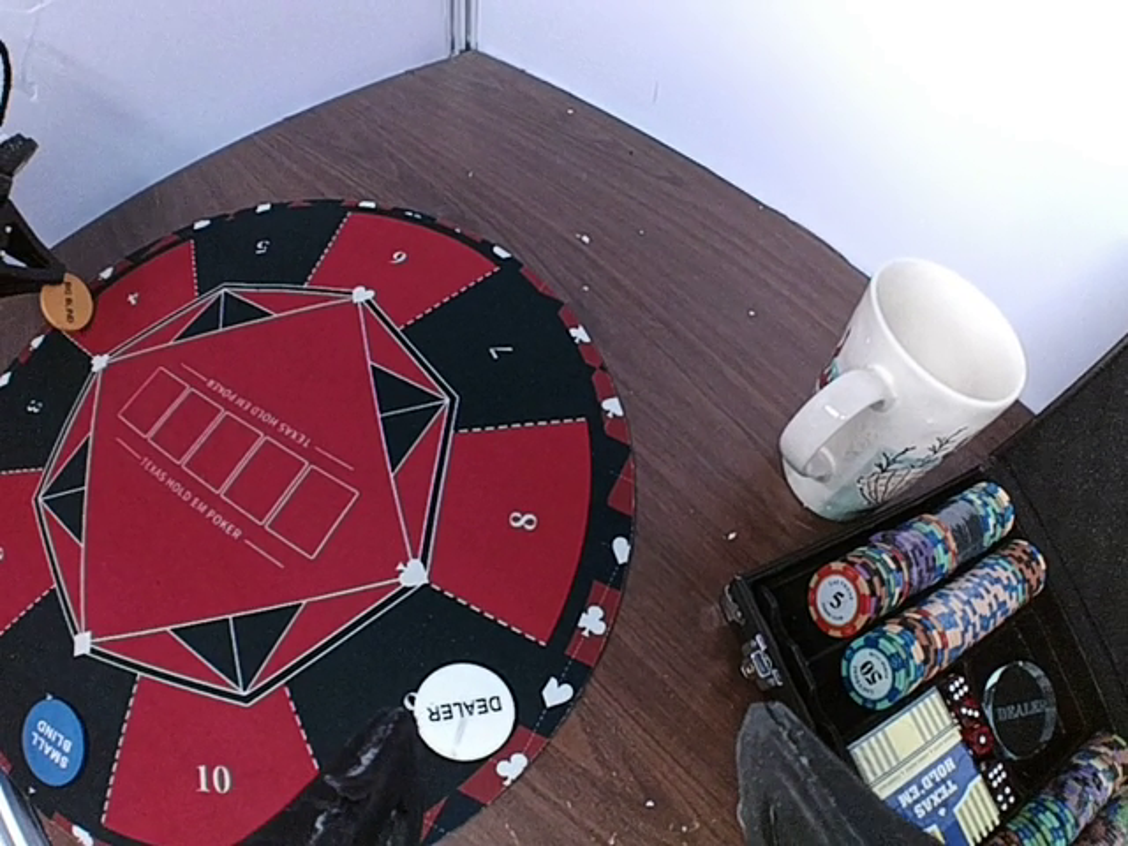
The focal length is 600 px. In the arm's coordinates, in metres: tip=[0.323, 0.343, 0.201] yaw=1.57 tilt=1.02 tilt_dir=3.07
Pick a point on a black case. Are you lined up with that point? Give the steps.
Black case: pixel (1063, 467)
Going straight down, the gripper lands at: (540, 766)
Gap right in the image ~ 0.318 m
Gap up in the image ~ 0.126 m
Image right, in the arm's axes = (cos(yaw), sin(yaw)) = (cos(1.57), sin(1.57)) = (0.001, 1.000)
Image up, in the arm's axes = (-sin(yaw), cos(yaw)) = (-1.000, 0.001)
Move = gap right * image right + gap up * image up = 0.318 * (0.001, 1.000) + 0.126 * (-1.000, 0.001) = (-0.126, 0.318) m
Target = tip + move = (0.323, 0.343) + (-0.126, 0.318) = (0.197, 0.661) m
Distance to move = sqrt((-0.126)**2 + 0.318**2) = 0.342 m
Lined up (within 0.02 m)? 0.342 >= 0.02, so no
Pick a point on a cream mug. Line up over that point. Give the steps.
Cream mug: pixel (899, 395)
Going straight down, the gripper lands at: (540, 766)
Gap right in the image ~ 0.149 m
Gap up in the image ~ 0.132 m
Image right, in the arm's axes = (cos(yaw), sin(yaw)) = (cos(1.57), sin(1.57)) = (0.001, 1.000)
Image up, in the arm's axes = (-sin(yaw), cos(yaw)) = (-1.000, 0.001)
Move = gap right * image right + gap up * image up = 0.149 * (0.001, 1.000) + 0.132 * (-1.000, 0.001) = (-0.132, 0.149) m
Target = tip + move = (0.323, 0.343) + (-0.132, 0.149) = (0.191, 0.492) m
Distance to move = sqrt((-0.132)**2 + 0.149**2) = 0.199 m
Already lined up (within 0.02 m)? 0.199 >= 0.02, so no
